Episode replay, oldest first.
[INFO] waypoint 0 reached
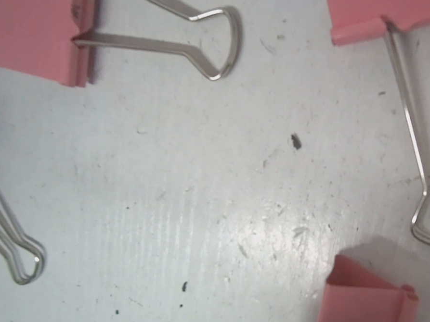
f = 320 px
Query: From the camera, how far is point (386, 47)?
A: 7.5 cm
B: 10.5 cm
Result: A: 7.5 cm
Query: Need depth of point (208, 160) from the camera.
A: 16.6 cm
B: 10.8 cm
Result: B: 10.8 cm
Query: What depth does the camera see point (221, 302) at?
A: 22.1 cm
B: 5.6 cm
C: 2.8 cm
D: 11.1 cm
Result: D: 11.1 cm
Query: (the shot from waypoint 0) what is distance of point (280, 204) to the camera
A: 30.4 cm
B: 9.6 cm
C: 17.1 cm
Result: B: 9.6 cm
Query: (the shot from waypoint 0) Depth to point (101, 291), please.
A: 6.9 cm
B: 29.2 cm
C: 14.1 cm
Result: C: 14.1 cm
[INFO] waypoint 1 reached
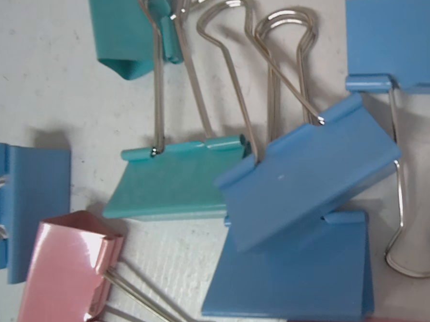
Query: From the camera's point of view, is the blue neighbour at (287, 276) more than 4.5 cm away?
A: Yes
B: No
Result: A: Yes
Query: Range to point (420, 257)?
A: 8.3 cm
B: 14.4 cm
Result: A: 8.3 cm
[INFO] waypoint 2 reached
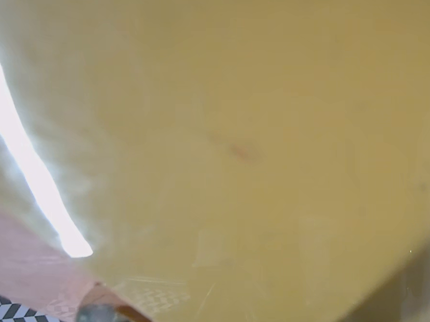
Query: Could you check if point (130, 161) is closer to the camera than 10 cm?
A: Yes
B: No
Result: A: Yes
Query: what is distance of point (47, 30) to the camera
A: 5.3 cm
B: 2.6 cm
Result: A: 5.3 cm
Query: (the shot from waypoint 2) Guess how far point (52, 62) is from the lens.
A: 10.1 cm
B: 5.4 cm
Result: B: 5.4 cm
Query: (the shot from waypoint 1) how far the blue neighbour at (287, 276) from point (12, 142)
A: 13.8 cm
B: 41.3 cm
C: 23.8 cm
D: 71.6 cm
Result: A: 13.8 cm
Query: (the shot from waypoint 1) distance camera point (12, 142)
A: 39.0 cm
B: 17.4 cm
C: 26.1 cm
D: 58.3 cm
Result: B: 17.4 cm
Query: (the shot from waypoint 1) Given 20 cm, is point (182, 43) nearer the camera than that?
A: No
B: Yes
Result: B: Yes
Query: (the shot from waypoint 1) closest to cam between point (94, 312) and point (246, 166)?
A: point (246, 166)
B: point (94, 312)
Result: A: point (246, 166)
